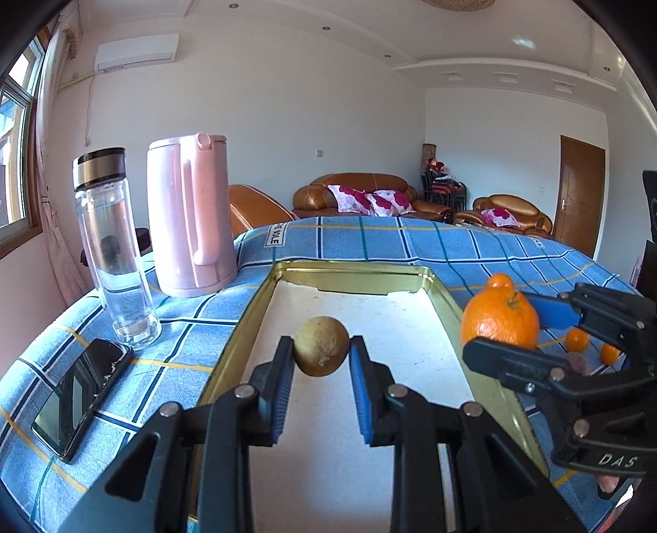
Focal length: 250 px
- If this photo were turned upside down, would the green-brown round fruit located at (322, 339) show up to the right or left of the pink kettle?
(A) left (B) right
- (A) left
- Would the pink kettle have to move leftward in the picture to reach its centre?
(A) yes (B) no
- (B) no
